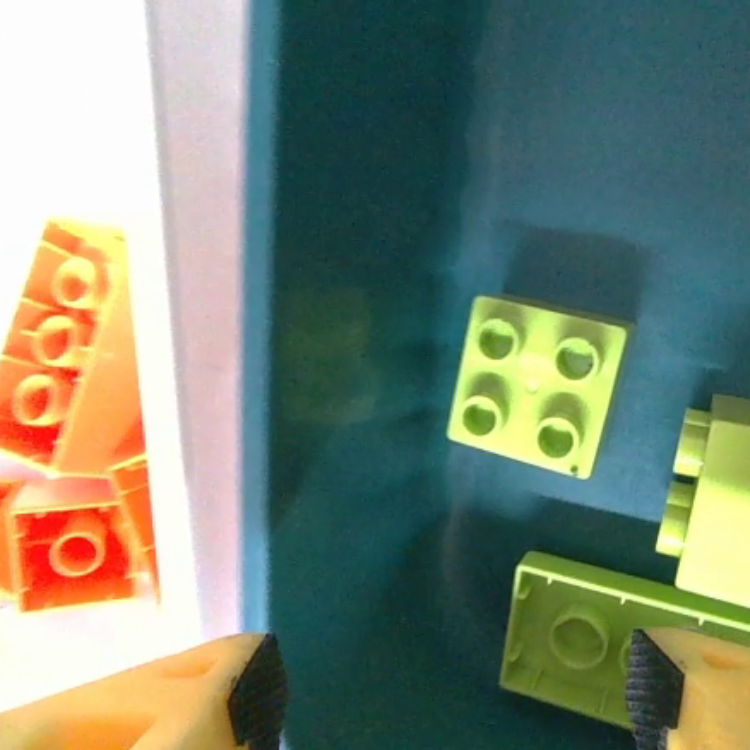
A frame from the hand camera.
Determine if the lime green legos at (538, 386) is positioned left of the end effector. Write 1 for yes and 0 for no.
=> 0
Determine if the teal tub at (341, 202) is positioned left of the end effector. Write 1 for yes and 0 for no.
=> 1
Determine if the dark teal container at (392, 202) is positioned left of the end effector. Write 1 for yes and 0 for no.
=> 1
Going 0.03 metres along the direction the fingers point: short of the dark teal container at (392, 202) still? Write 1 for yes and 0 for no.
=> 1
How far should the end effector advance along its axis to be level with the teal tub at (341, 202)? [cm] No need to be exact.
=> Looks like 5 centimetres.
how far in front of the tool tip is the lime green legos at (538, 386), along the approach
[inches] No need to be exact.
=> 2 inches forward.
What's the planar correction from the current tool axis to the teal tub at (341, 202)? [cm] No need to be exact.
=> Move 2 centimetres left and 5 centimetres up.
